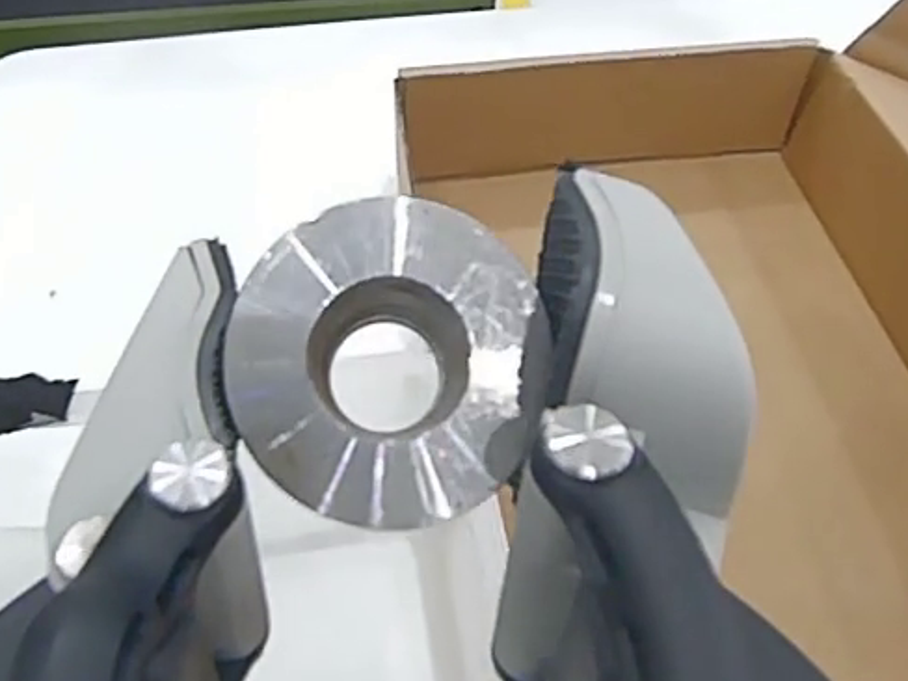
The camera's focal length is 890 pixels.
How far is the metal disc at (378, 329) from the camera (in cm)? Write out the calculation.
Physical span ≈ 4.1 cm
Edges: (365, 524), (388, 198)
Span in pixels = sqrt((388 - 365)^2 + (524 - 198)^2) = 327 px
Depth = focal length * physical span / span in pixels = 890 * 4.1 / 327 = 11.2 cm
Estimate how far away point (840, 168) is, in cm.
42.4
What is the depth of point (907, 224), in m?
0.378
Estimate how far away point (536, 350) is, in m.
0.112
